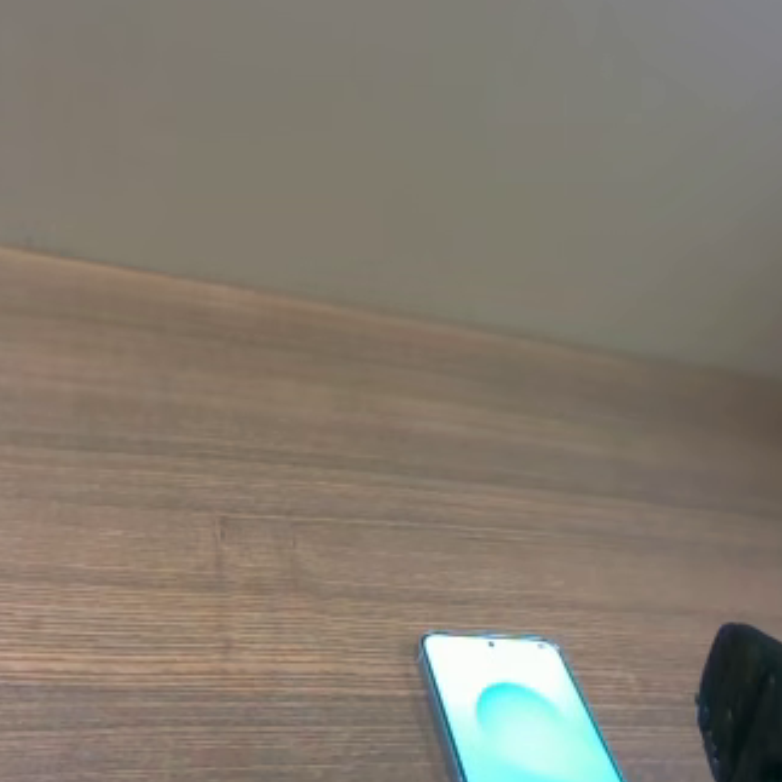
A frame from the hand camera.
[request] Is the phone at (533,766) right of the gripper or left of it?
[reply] right
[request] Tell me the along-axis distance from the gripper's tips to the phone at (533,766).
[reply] 0.135 meters
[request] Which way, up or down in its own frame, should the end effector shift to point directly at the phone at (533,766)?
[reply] down
